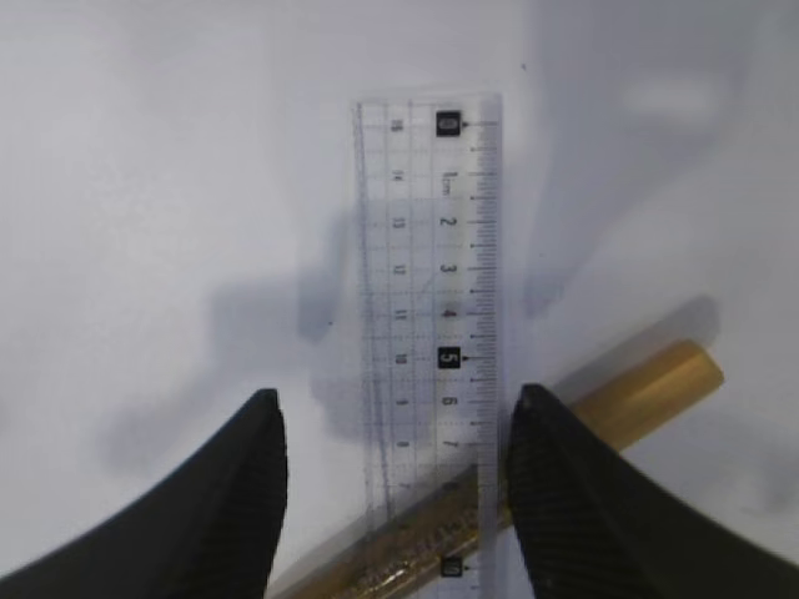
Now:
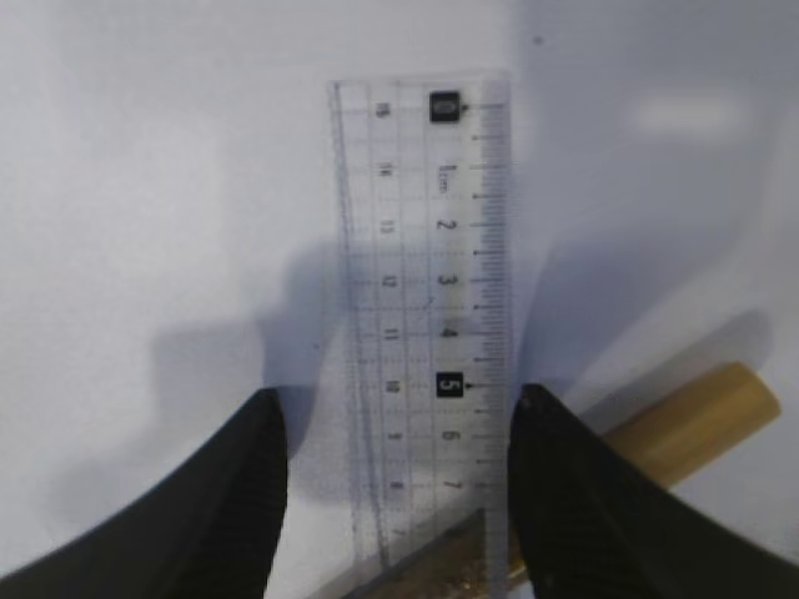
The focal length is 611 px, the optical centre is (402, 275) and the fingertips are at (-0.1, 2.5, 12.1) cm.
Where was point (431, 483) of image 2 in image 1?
[432, 442]
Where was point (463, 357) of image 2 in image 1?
[461, 334]
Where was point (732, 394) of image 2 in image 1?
[683, 366]
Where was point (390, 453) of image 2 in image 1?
[397, 417]
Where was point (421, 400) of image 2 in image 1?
[424, 371]
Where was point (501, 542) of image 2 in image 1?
[491, 493]
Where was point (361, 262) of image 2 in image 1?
[376, 254]
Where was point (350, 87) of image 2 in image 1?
[370, 107]
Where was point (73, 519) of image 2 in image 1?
[117, 476]
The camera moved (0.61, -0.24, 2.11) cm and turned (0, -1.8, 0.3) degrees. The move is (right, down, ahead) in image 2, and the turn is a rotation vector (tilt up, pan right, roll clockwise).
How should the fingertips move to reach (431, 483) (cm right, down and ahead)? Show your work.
In image 1: (432, 442)
Lens distortion: small
Corrected for the turn = (432, 442) rotated by (0, 1.8, -0.3) degrees = (452, 442)
Parallax in y = 442 − 483 = -41 px
Pixels from centre = 442 − 275 = 167 px
Depth = (focal length × move down − pixels from centre × move ahead) ÷ parallax = (611 × (-0.24) − 167 × 2.11) ÷ (-41) = (-146.64 − 352.37) ÷ (-41) = -499.01 ÷ (-41) = 12.2 cm
Right of the camera = (x − centre x) × depth ÷ focal length = (431 − 402) × 12.2 ÷ 611 = 0.6 cm
Down from the camera = (y − centre y) × depth ÷ focal length = (483 − 275) × 12.2 ÷ 611 = 4.2 cm
From the fingertips = (right, down, depth) − fingertips = (0.6, 4.2, 12.2) − (-0.1, 2.5, 12.1) = (0.7, 1.7, 0.1) cm
Would closing now pinch that exact spot? maybe
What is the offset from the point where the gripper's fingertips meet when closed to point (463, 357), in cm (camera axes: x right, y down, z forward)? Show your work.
In image 1: (461, 334)
Lens distortion: small
Corrected for the turn = (461, 334) rotated by (0, 1.8, -0.3) degrees = (481, 334)
Parallax in y = 334 − 357 = -23 px
Pixels from centre = 334 − 275 = 59 px
Depth = (focal length × move down − pixels from centre × move ahead) ÷ parallax = (611 × (-0.24) − 59 × 2.11) ÷ (-23) = (-146.64 − 124.49) ÷ (-23) = -271.13 ÷ (-23) = 11.8 cm
Right of the camera = (x − centre x) × depth ÷ focal length = (463 − 402) × 11.8 ÷ 611 = 1.2 cm
Down from the camera = (y − centre y) × depth ÷ focal length = (357 − 275) × 11.8 ÷ 611 = 1.6 cm
From the fingertips = (right, down, depth) − fingertips = (1.2, 1.6, 11.8) − (-0.1, 2.5, 12.1) = (1.3, -0.9, -0.3) cm
Would closing now pinch that exact spot? maybe
